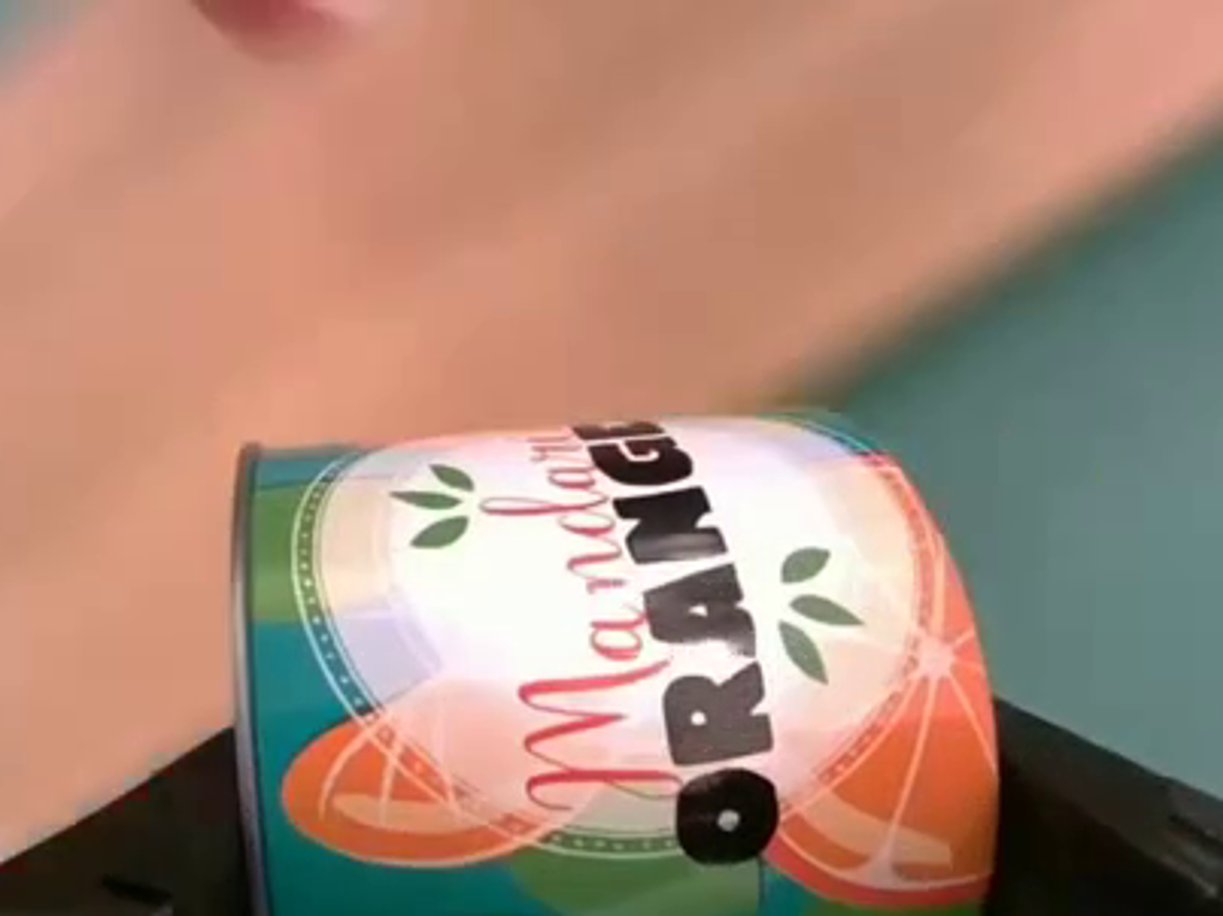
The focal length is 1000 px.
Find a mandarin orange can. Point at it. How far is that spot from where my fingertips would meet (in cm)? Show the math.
Where the fingertips would meet: pixel (655, 715), depth ≈ 10.9 cm
Mandarin orange can: pixel (608, 747), depth ≈ 7.4 cm
Ahead = object depth - fingertip depth = 7.4 - 10.9 = -3.5 cm
Right of the fingertips ≈ -0.7 cm
Down from the fingertips ≈ -0.3 cm
Distance = sqrt(ahead^2 + right^2 + down^2) = sqrt((-3.5)^2 + (-0.7)^2 + (-0.3)^2) = 3.6 cm
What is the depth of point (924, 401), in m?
0.206
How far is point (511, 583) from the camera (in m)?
0.078
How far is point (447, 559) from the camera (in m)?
0.079
